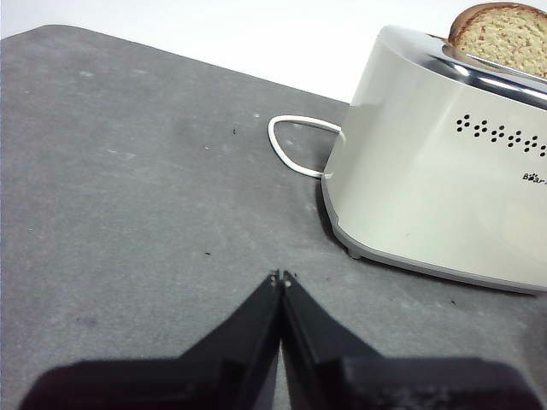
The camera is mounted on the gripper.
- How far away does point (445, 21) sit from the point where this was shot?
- Depth: 28.3in.
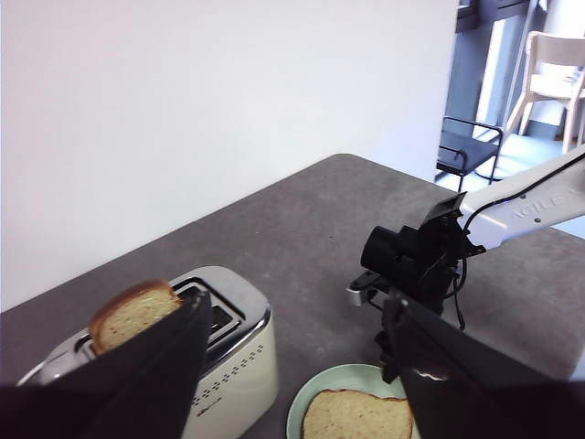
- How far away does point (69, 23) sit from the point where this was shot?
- Depth: 26.5in.
